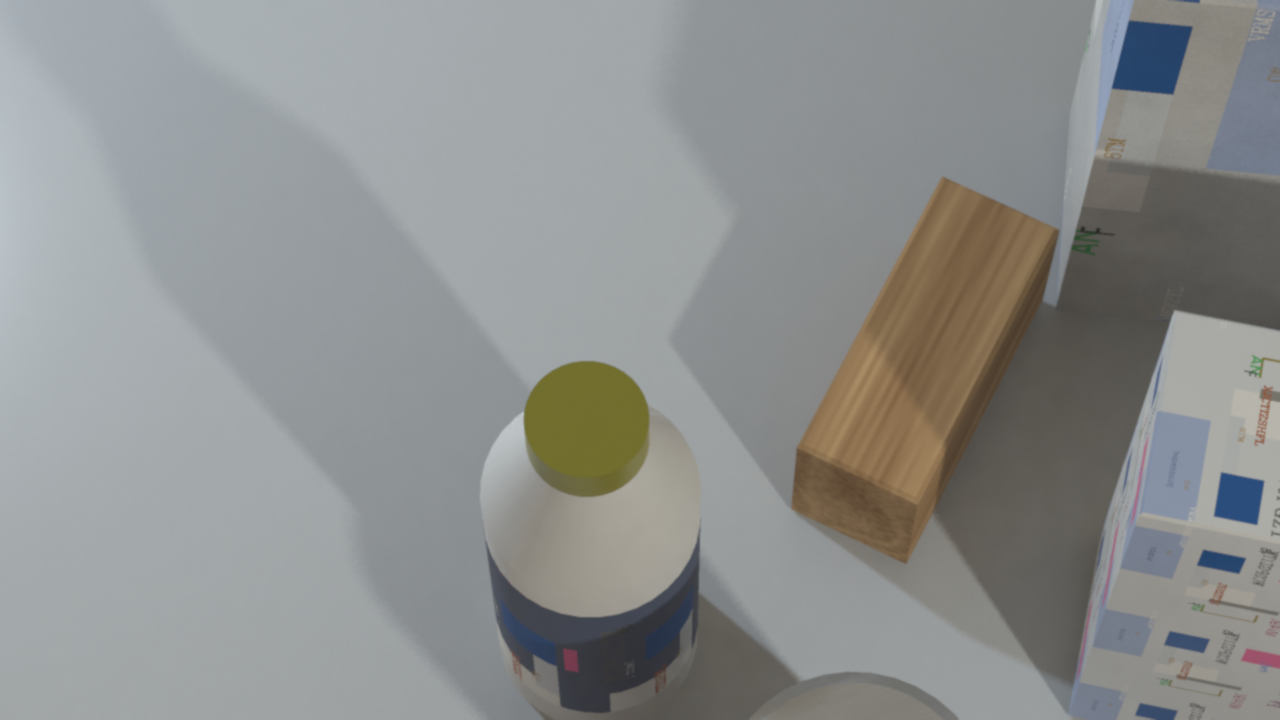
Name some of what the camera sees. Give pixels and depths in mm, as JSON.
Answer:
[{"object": "block", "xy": [923, 369], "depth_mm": 967}]

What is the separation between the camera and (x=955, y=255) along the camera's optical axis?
98.0 centimetres

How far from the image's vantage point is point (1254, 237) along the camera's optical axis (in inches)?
38.13

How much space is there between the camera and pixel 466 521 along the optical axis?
1004mm

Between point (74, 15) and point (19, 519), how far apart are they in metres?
0.162

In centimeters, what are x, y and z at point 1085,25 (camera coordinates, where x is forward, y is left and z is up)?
(106.4, -13.4, 10.0)

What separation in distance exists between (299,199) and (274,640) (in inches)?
5.37

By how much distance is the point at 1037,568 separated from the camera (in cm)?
99.8

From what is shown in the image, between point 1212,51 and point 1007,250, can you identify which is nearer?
point 1212,51

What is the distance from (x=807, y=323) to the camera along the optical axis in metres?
1.027

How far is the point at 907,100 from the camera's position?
1.055 m

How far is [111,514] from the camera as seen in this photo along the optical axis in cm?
100.6

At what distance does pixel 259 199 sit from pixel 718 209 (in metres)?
0.135

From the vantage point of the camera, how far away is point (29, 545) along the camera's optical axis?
100.2 centimetres

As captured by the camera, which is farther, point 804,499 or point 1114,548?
point 804,499

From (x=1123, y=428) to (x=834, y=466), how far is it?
4.04 inches

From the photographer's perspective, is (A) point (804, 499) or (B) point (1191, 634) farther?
(A) point (804, 499)

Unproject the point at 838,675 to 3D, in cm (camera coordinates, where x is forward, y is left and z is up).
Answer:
(86.1, -4.8, -7.7)
